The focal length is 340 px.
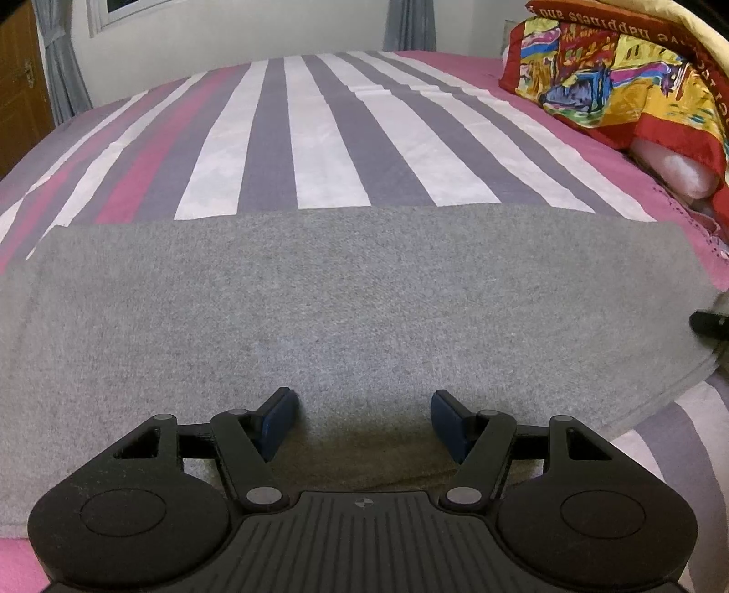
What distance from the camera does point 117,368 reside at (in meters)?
0.14

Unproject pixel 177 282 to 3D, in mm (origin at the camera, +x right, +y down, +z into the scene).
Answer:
(-115, -20, 183)

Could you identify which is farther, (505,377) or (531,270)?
(531,270)

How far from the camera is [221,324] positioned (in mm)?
166

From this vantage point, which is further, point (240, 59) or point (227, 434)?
point (240, 59)

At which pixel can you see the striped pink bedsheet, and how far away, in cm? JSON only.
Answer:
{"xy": [319, 136], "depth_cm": 33.3}

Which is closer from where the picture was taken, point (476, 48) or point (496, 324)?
point (496, 324)

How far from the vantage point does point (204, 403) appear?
0.452 feet

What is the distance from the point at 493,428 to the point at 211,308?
0.15 meters

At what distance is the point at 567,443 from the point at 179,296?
197 millimetres

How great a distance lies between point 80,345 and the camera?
15.1cm

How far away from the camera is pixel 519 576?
3.7 centimetres

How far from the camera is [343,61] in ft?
2.33

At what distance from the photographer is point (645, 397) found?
0.455 feet

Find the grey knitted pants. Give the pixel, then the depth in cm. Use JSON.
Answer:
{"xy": [346, 296], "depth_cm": 18.0}

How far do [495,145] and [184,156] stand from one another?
1.171 ft

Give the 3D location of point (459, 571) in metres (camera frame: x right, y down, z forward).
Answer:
(0.015, 0.041, 0.041)

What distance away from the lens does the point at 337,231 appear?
0.707 ft

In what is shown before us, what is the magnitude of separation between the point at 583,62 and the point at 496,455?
2.340 feet
